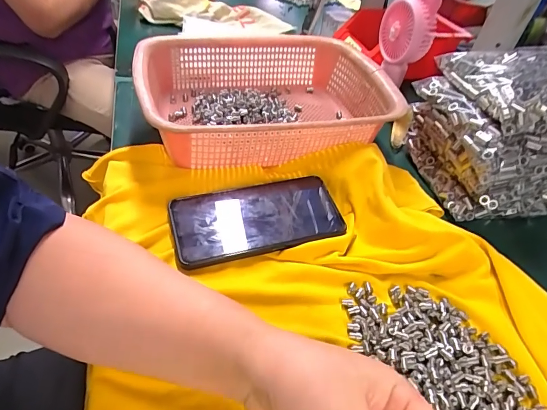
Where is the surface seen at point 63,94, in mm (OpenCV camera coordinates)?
(-538, -282, 946)

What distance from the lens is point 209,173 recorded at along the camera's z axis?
39.6 centimetres

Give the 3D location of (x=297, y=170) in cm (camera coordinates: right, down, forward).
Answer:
(2.6, -3.8, 42.2)

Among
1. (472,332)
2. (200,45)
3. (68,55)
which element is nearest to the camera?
(472,332)

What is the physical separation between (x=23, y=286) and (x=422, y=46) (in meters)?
0.504

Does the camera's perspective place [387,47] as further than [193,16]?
No

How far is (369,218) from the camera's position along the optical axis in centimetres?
38.1

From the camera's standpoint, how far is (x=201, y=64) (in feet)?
1.694

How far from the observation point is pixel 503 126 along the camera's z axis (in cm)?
35.2

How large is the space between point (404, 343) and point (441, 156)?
0.788 feet

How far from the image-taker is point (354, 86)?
51.9cm

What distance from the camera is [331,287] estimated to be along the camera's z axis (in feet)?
1.102

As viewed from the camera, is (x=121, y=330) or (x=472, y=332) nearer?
(x=121, y=330)

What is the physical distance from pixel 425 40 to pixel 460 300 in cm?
32.9

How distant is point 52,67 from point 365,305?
35.88 inches

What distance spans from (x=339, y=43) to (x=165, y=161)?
0.991 feet

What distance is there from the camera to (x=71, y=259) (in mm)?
239

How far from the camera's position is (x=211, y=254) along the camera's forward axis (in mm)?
329

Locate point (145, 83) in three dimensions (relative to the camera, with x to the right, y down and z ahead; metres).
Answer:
(-0.135, -0.128, 0.393)

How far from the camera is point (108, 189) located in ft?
1.240

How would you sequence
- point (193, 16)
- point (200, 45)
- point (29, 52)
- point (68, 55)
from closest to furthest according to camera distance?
point (200, 45)
point (193, 16)
point (29, 52)
point (68, 55)

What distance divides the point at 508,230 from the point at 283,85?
0.350 m

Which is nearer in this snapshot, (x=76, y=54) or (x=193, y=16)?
(x=193, y=16)
